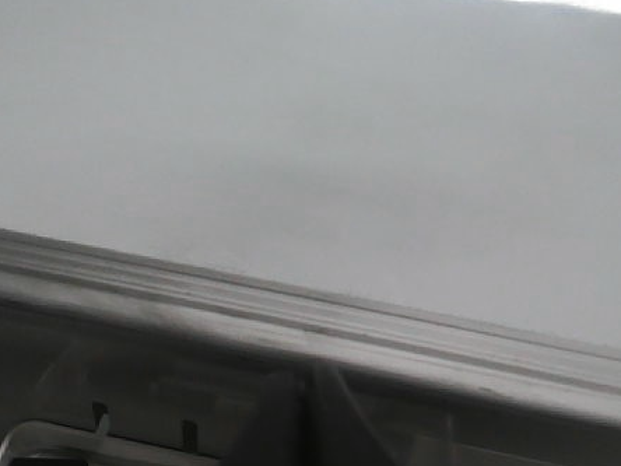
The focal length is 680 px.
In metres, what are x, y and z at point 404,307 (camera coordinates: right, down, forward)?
(0.026, 0.020, 0.188)

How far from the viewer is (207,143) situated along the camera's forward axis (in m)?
0.205

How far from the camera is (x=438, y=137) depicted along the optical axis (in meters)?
0.202

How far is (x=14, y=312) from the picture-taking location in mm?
191

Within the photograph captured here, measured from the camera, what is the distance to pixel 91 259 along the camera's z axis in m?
0.192

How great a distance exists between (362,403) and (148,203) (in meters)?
0.085

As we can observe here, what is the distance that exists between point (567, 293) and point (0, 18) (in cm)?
18.7

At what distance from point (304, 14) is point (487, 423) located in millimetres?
128

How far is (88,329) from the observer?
19.1cm

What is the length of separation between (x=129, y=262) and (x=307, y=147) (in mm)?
61

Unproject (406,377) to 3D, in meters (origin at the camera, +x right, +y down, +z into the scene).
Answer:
(0.024, 0.036, 0.173)

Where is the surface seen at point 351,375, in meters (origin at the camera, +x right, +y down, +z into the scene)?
(0.011, 0.037, 0.176)

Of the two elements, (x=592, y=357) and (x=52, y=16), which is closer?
(x=592, y=357)

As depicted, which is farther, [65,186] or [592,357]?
[65,186]

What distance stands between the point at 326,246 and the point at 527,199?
6.0 cm

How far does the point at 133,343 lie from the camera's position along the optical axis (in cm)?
19.2

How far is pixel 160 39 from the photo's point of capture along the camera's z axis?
20.8cm

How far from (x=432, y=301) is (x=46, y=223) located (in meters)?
0.116

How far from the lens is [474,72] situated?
204 mm

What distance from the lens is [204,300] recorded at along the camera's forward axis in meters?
0.187

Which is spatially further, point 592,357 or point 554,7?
point 554,7
